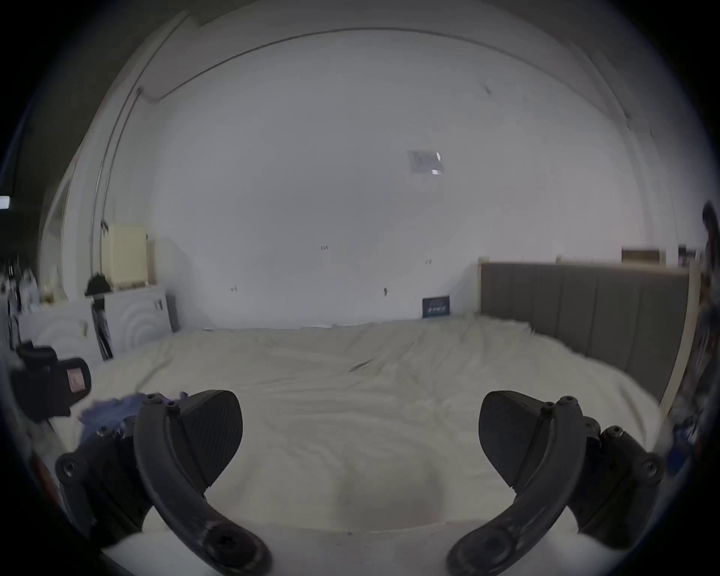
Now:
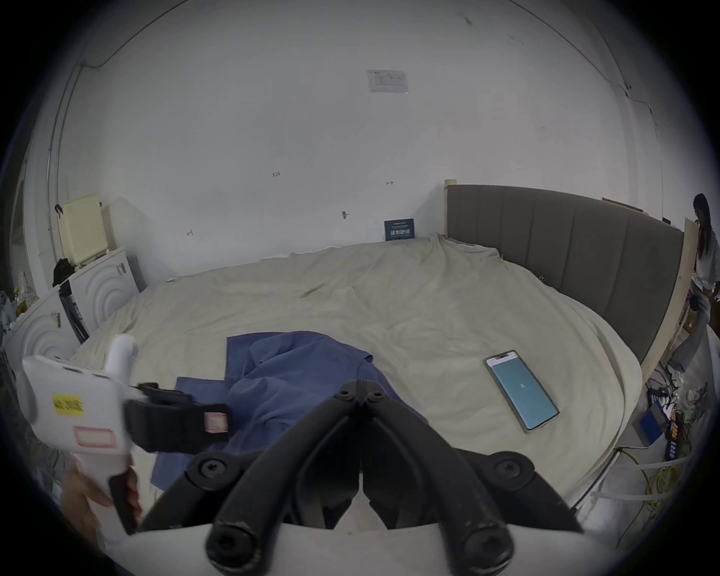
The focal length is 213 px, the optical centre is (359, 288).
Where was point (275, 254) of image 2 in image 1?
[316, 323]
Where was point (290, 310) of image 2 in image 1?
[341, 382]
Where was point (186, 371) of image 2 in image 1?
hidden
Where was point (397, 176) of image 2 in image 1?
[435, 256]
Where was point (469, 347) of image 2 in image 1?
hidden
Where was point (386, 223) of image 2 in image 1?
[424, 300]
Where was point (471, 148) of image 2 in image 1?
[500, 224]
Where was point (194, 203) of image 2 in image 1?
[241, 262]
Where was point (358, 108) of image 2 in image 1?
[400, 190]
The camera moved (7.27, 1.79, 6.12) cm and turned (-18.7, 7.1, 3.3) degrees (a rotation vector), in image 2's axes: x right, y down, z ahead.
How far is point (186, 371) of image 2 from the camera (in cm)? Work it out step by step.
Same point in image 1: hidden, so can't triangulate
Depth by eye ≈ 35.7 cm
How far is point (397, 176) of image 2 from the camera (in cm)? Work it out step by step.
Same point in image 1: (435, 256)
Lens distortion: too large to triangulate
Depth by eye ≈ 107.3 cm
